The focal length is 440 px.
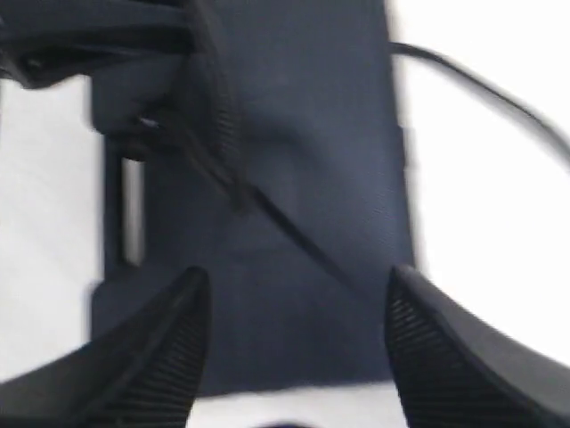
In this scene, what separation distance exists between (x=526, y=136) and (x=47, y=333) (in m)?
0.376

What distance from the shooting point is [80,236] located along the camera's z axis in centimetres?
35.3

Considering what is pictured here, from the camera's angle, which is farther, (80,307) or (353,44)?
(80,307)

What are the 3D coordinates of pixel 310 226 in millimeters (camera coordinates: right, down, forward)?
(15, 18, 260)

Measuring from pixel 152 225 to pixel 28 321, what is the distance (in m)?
0.151

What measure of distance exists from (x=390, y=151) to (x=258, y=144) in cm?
8.1

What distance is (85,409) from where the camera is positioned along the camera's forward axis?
5.3 centimetres

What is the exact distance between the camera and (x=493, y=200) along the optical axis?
0.288 meters

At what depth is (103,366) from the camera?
68mm

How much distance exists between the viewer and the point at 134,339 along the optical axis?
0.078 meters

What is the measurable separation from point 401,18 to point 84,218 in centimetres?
29.0

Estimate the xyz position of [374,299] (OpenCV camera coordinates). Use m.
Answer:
(0.050, 0.057, 0.243)

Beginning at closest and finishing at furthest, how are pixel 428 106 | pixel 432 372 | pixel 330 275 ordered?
1. pixel 432 372
2. pixel 330 275
3. pixel 428 106

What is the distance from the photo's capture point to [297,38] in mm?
281

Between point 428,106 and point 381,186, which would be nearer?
point 381,186

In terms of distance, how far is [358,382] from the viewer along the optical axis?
0.239m

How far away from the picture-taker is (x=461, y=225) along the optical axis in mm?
290

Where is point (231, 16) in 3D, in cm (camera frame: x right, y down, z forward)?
(-3.6, -12.1, 29.7)

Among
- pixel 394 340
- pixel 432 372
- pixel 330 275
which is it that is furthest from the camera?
pixel 330 275

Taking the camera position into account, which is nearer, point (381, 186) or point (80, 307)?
point (381, 186)

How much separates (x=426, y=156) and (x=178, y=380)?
9.91 inches

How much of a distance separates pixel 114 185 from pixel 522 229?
11.03 inches

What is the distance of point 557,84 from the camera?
0.290 m
